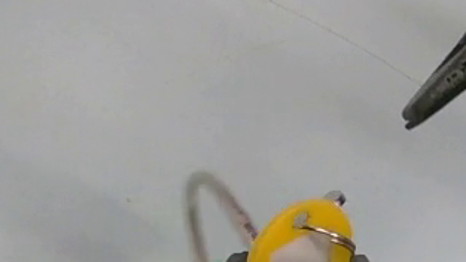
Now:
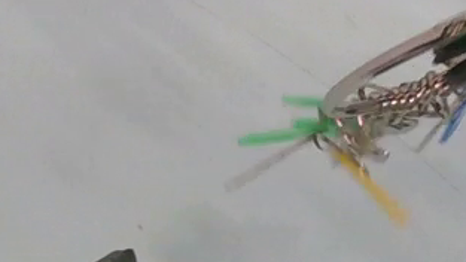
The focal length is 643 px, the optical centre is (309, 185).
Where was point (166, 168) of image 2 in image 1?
[141, 135]
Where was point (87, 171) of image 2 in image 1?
[64, 154]
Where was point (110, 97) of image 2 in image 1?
[70, 69]
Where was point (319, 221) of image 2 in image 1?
[304, 159]
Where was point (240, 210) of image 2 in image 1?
[223, 164]
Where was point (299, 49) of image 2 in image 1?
out of view
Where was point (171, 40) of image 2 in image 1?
out of view
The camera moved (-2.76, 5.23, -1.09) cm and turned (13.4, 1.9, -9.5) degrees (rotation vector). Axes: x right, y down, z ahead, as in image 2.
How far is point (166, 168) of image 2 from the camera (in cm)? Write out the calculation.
In image 1: (141, 135)
Lens distortion: small
With the camera's turn undone = (141, 135) rotated by (-13.4, -1.9, 9.5) degrees = (115, 256)
Disparity in y = 256 - 168 = 88 px
Pixels from centre = 256 - 185 = 71 px
Depth = (focal length * move down - pixels from centre * move ahead) / disparity = (643 * 5.23 - 71 * (-1.09)) / 88 = (3362.89 - (-77.39)) / 88 = 3440.28 / 88 = 39.1 cm
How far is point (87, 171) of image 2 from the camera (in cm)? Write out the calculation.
In image 1: (64, 154)
Lens distortion: small
With the camera's turn undone = (64, 154) rotated by (-13.4, -1.9, 9.5) degrees = (33, 262)
Disparity in y = 262 - 171 = 91 px
Pixels from centre = 262 - 185 = 77 px
Depth = (focal length * move down - pixels from centre * move ahead) / disparity = (643 * 5.23 - 77 * (-1.09)) / 91 = (3362.89 - (-83.93)) / 91 = 3446.82 / 91 = 37.9 cm
